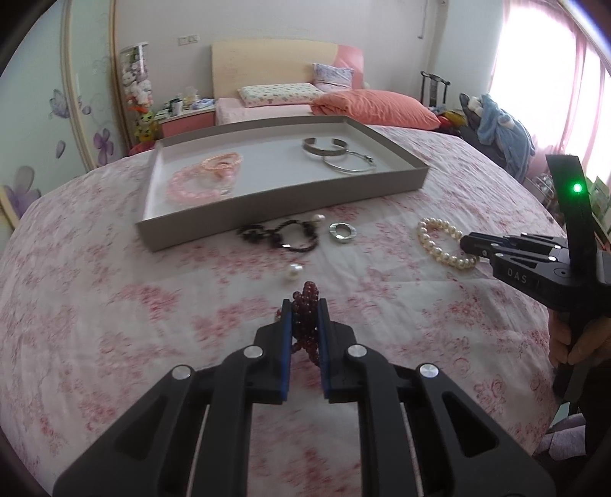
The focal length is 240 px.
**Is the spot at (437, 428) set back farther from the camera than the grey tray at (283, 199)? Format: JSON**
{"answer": false}

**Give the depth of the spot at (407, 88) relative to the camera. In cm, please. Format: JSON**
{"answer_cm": 225.9}

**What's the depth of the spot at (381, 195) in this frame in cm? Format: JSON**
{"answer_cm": 25.2}

